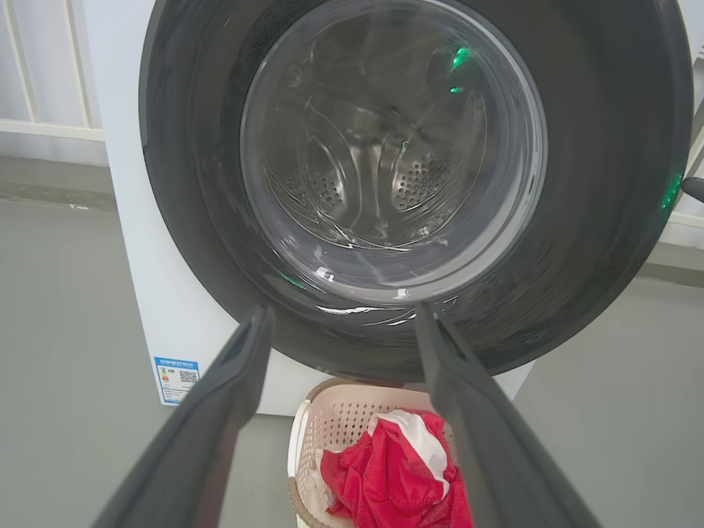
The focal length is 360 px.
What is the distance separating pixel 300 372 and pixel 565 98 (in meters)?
0.491

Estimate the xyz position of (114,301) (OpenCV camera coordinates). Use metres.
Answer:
(-0.535, 0.085, 0.779)

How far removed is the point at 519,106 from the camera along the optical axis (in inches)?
14.79

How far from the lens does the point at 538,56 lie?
1.124 ft

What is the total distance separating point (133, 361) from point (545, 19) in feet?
2.591

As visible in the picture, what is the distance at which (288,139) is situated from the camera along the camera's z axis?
1.328ft

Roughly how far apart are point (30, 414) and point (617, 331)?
4.861ft

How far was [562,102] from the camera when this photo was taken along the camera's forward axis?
0.356 metres

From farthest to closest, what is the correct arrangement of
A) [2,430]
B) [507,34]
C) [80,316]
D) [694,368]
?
[694,368] → [80,316] → [2,430] → [507,34]

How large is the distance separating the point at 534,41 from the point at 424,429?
0.441 m

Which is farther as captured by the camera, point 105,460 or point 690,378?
point 690,378

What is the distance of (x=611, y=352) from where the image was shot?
1.011 m

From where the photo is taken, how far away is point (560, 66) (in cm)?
34.1

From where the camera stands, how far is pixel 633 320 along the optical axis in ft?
3.937

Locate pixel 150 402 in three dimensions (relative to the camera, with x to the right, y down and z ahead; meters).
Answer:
(-0.348, 0.241, 0.591)

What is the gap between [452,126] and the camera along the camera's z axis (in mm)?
412

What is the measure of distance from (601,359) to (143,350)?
3.759 ft

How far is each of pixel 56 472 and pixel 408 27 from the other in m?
0.715

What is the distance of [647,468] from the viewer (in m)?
0.681

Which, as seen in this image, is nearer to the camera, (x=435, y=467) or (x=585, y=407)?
(x=435, y=467)

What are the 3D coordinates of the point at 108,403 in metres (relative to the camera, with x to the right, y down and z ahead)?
(-0.412, 0.236, 0.572)

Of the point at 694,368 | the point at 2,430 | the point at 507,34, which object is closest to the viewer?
the point at 507,34

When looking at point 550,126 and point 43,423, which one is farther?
point 43,423
